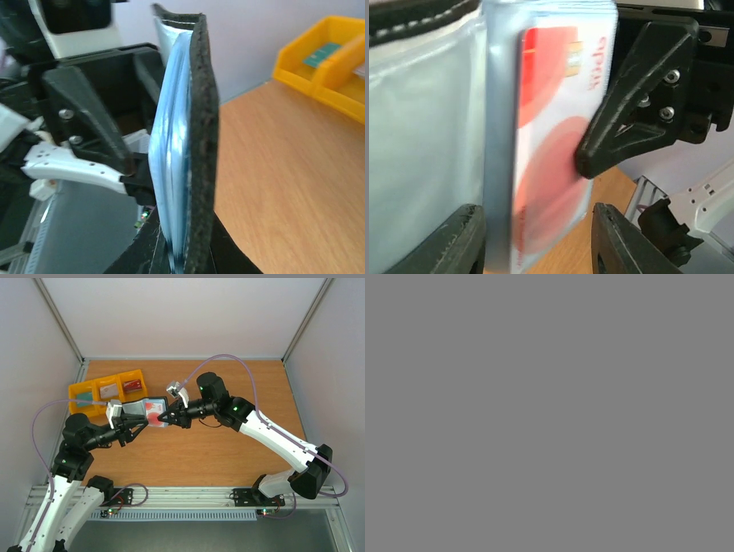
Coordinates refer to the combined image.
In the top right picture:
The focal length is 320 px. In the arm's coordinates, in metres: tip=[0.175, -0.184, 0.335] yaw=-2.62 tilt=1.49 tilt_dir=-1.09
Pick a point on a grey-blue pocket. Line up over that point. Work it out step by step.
Grey-blue pocket: at (373, 158)
Going straight down, the gripper lands at: (512, 252)
Error right in the image ≈ -0.046 m
Error up in the image ≈ -0.016 m, ignoring height (the point only appears above the landing spot because of the viewpoint)
Image right, in the arm's axes = (cos(yaw), sin(yaw)) = (cos(-2.62), sin(-2.62)) = (-0.867, -0.498)
Image up, in the arm's axes = (-sin(yaw), cos(yaw)) = (0.498, -0.867)
Move = error right × image right + error up × image up = -0.046 × (-0.867, -0.498) + (-0.016) × (0.498, -0.867) = (0.032, 0.037) m
Target = tip + move = (0.175, -0.184) + (0.032, 0.037) = (0.207, -0.147) m
Distance to move = √(0.032² + 0.037²) = 0.049 m
Lined up already (within 0.02 m)? 0.049 ≥ 0.02, so no
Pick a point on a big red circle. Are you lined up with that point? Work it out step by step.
Big red circle: at (550, 158)
Going straight down, the gripper lands at: (512, 252)
Error right in the image ≈ 0.001 m
Error up in the image ≈ 0.019 m
Image right, in the arm's axes = (cos(yaw), sin(yaw)) = (cos(-2.62), sin(-2.62)) = (-0.867, -0.498)
Image up, in the arm's axes = (-sin(yaw), cos(yaw)) = (0.498, -0.867)
Move = error right × image right + error up × image up = 0.001 × (-0.867, -0.498) + 0.019 × (0.498, -0.867) = (0.009, -0.017) m
Target = tip + move = (0.175, -0.184) + (0.009, -0.017) = (0.184, -0.201) m
Distance to move = √(0.009² + (-0.017)²) = 0.019 m
Lined up (within 0.02 m)? 0.019 < 0.02, so yes
